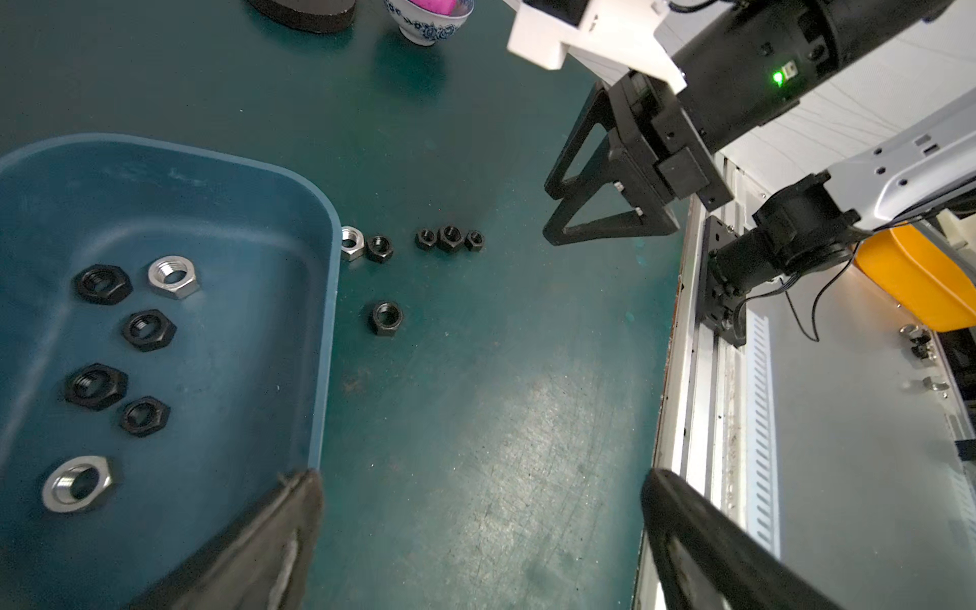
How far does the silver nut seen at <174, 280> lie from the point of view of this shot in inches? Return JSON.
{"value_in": 8.9}
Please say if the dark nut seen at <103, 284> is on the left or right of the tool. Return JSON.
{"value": "left"}
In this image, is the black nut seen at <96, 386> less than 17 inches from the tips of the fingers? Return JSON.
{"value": true}
